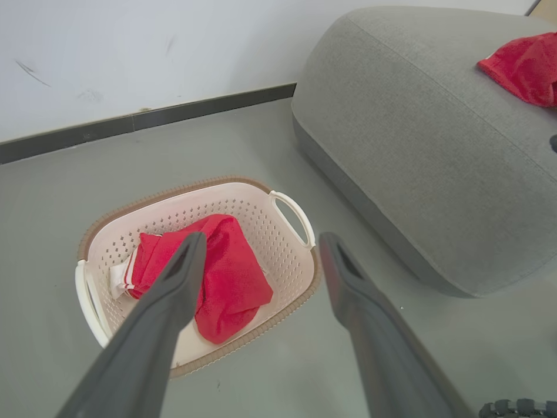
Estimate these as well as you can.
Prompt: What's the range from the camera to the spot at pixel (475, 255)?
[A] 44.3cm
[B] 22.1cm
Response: A

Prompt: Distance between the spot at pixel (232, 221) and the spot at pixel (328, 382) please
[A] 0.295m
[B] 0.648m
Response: A

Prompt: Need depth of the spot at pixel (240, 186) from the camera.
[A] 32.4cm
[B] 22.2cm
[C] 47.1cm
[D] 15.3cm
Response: C

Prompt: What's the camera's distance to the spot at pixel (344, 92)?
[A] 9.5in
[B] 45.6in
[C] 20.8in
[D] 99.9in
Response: C

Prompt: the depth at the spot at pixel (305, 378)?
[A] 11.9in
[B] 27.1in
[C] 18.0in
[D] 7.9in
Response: C

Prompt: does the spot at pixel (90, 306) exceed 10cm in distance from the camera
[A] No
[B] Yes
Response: B

